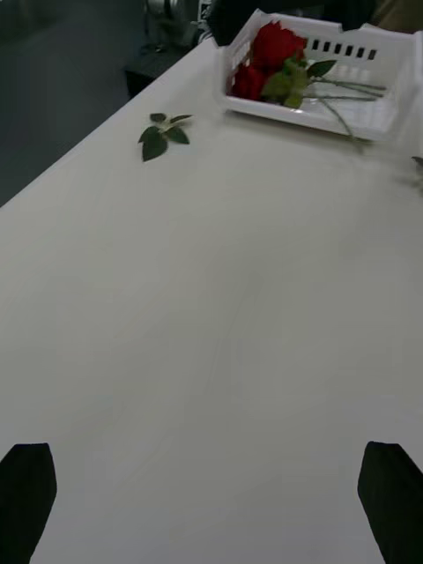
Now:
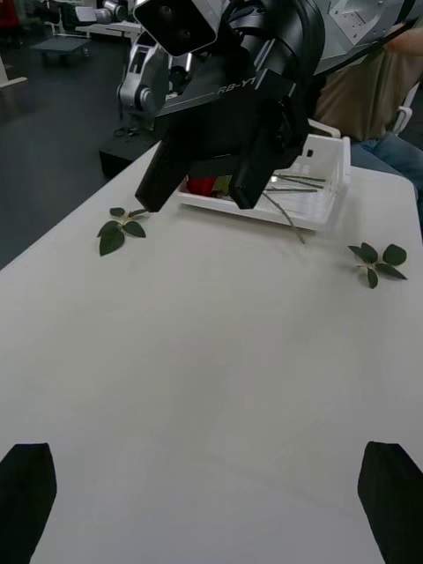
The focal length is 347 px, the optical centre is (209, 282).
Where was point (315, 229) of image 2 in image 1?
[374, 139]
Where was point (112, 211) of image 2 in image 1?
[152, 116]
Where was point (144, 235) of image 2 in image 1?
[187, 143]
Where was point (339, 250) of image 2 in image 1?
[399, 163]
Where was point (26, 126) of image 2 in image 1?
[45, 42]
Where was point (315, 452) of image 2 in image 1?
[371, 355]
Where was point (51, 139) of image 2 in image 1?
[72, 57]
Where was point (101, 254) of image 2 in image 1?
[144, 160]
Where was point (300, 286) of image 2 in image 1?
[356, 198]
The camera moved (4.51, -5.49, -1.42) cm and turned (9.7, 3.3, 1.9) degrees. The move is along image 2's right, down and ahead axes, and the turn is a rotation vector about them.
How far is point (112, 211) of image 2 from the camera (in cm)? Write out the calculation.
In image 1: (152, 116)
Lens distortion: small
Without the rotation = (152, 116) rotated by (-9.7, -3.3, -1.9) degrees = (131, 184)
Shift in y = 184 - 211 = -27 px
Pixels from centre = 184 - 282 = -98 px
Depth = (focal length * move down - pixels from centre * move ahead) / shift = (347 * (-5.49) - (-98) * (-1.42)) / (-27) = (-1905.03 - 139.16) / (-27) = -2044.19 / (-27) = 75.7 cm
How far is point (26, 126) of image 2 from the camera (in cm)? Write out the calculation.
In image 1: (45, 42)
Lens distortion: too large to triangulate
Depth by eye ≈ 318.2 cm
